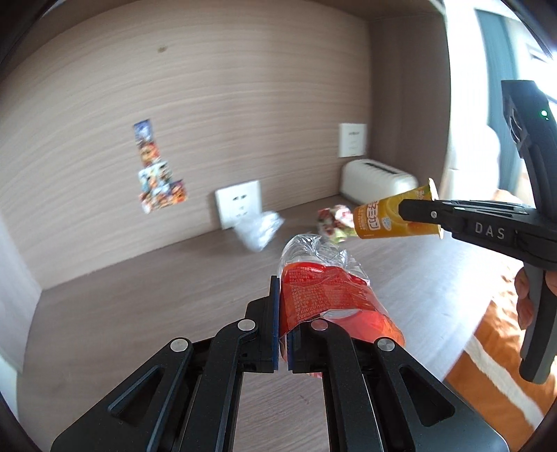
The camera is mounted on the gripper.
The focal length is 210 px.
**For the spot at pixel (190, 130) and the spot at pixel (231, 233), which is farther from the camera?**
The spot at pixel (231, 233), I'd say.

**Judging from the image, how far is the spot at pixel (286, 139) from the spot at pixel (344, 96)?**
About 7.3 inches.

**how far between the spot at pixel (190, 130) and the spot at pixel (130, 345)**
Around 13.3 inches, point to point.

